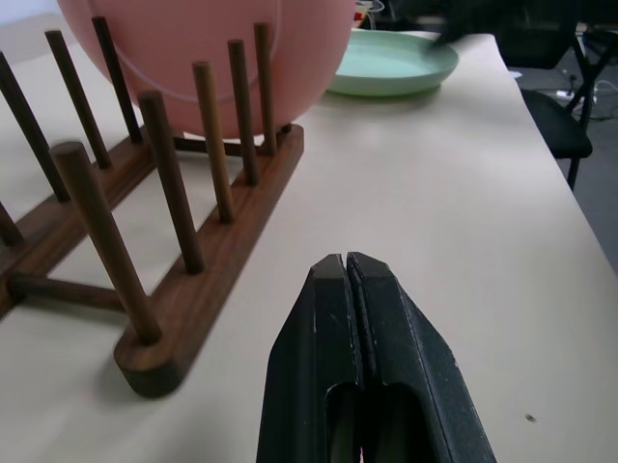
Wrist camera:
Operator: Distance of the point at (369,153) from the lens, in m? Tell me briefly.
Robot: It's about 0.285 meters away.
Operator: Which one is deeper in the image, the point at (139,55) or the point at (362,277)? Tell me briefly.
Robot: The point at (139,55) is further.
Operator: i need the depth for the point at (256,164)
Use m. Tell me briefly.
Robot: The point at (256,164) sits about 0.219 meters away.
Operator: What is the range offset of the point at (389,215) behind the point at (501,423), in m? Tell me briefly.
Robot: Around 0.094 meters, I think.
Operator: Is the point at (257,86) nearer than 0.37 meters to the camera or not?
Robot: Yes
